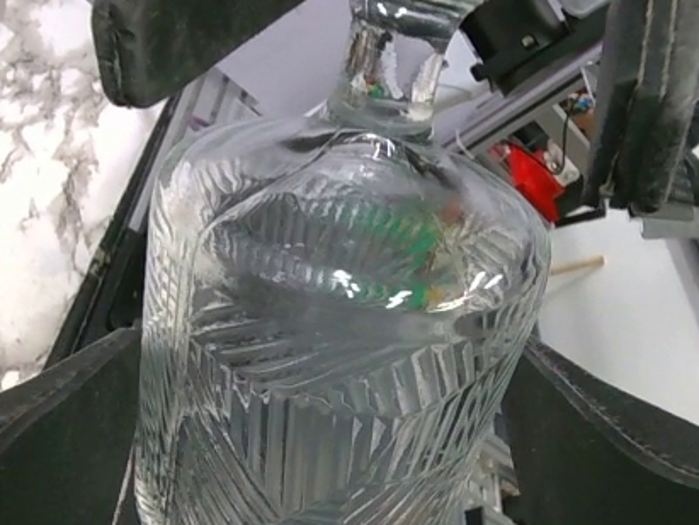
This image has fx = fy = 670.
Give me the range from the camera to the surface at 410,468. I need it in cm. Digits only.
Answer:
10.9
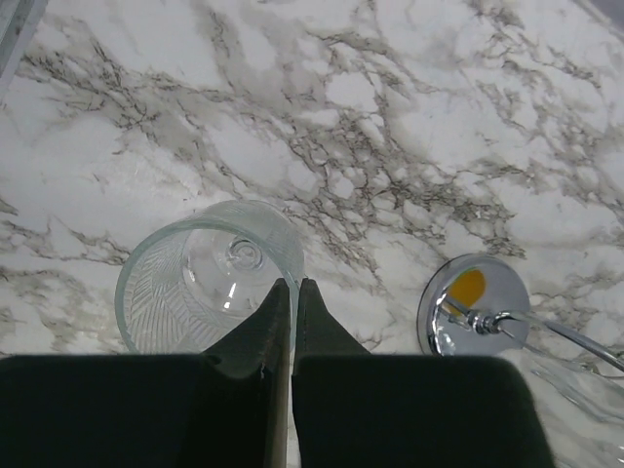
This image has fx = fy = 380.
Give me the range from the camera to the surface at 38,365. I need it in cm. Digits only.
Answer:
3.4
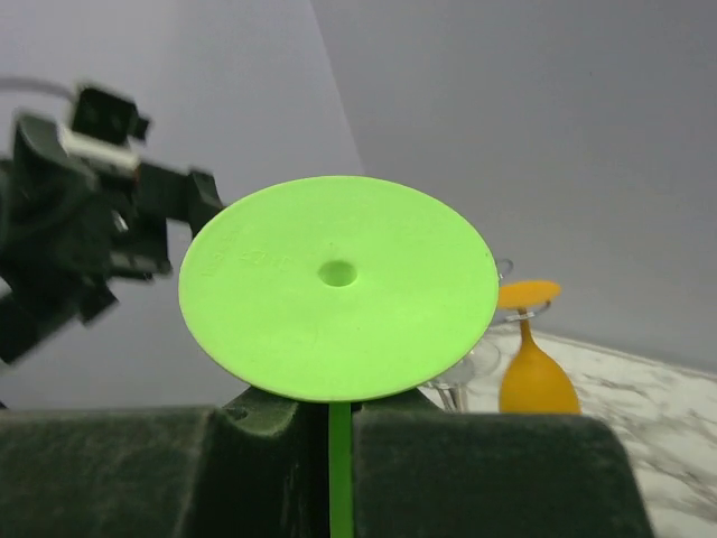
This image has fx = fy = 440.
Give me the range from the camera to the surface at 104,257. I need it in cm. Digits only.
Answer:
29.3
